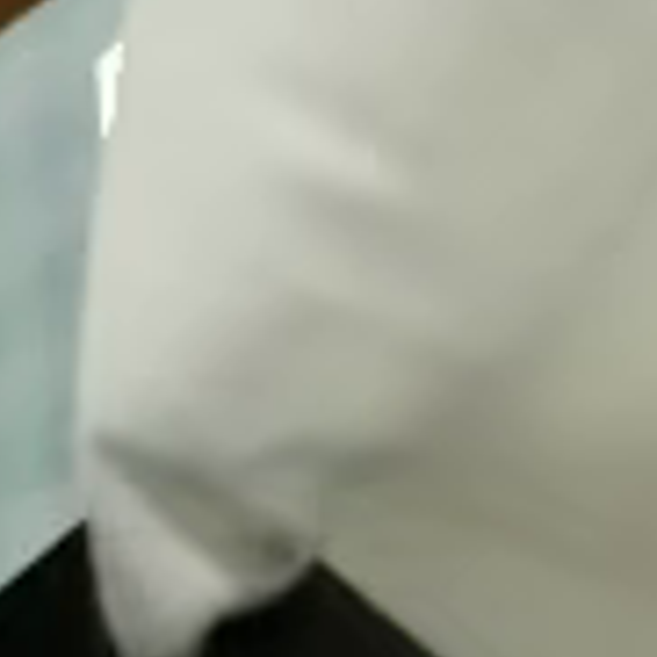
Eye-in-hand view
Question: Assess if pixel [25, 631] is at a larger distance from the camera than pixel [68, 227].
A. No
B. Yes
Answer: A

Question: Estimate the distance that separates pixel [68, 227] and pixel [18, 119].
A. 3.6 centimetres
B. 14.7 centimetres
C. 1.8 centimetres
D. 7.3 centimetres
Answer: D

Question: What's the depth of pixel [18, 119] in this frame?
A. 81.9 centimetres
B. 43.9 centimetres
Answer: A

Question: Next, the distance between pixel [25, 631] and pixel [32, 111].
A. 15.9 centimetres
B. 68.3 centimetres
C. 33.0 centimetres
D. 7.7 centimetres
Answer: B

